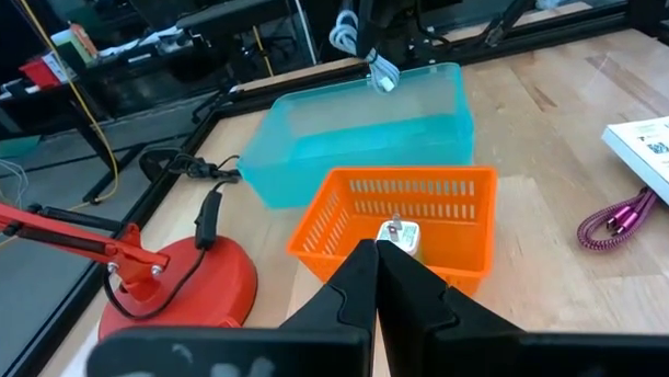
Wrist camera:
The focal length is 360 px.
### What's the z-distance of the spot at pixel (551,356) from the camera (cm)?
3.4 centimeters

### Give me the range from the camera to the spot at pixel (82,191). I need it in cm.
267.1 centimeters

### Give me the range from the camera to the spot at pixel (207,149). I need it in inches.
24.1 inches

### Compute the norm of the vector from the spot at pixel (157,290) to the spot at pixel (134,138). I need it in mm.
3410 millimeters

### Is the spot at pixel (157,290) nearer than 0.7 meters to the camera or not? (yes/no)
yes

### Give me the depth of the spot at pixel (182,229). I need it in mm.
440 millimeters

